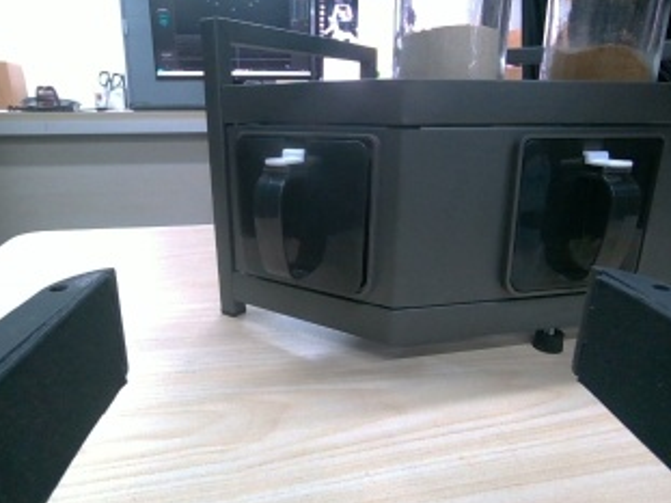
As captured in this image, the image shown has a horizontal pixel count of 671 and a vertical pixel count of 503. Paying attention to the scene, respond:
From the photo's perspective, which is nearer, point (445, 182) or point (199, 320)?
point (445, 182)

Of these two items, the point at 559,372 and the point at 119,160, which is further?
the point at 119,160

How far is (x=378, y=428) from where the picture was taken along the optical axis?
205 millimetres

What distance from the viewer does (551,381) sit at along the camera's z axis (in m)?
0.25

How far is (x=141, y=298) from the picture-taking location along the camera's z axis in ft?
1.10

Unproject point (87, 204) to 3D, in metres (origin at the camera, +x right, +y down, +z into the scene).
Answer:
(-0.805, -0.154, 1.465)

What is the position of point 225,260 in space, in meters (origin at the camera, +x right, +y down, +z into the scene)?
(-0.070, 0.005, 0.294)

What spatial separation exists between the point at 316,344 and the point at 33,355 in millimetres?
224

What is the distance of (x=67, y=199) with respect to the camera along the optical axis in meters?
1.44

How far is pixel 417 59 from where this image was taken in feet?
0.97

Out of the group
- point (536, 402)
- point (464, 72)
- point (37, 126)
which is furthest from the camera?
point (37, 126)

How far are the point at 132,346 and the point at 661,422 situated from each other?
25.4 cm

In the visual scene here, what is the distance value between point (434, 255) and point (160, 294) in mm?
212

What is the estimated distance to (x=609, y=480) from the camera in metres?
0.18

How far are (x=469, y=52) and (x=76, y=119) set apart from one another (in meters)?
1.43

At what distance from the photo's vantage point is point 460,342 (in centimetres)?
28.8

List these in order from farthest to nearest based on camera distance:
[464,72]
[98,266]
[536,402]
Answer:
[98,266], [464,72], [536,402]

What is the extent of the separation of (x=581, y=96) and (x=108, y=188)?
150.5 centimetres

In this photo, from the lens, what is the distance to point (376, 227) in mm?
238

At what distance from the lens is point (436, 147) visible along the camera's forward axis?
22.8 centimetres

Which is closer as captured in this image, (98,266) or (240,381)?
(240,381)

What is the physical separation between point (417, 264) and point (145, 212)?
1461mm

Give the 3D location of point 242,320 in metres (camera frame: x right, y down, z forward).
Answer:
(-0.062, 0.046, 0.310)
